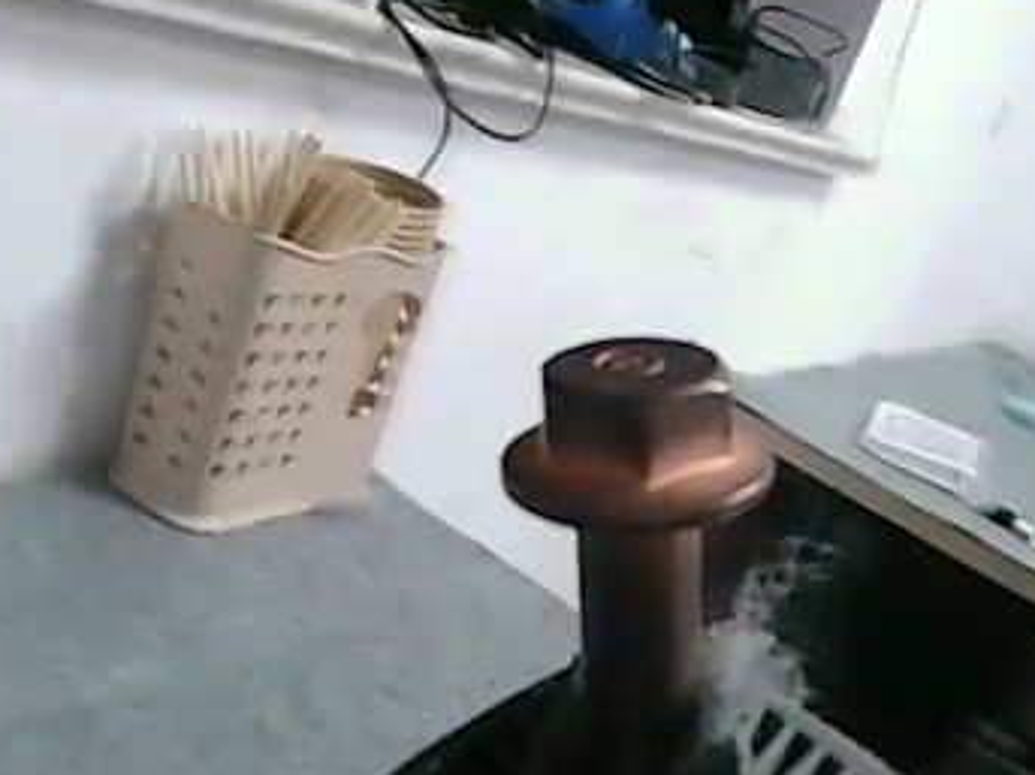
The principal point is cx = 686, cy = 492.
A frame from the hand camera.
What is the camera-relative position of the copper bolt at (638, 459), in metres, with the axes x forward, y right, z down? [0.105, -0.004, -0.002]
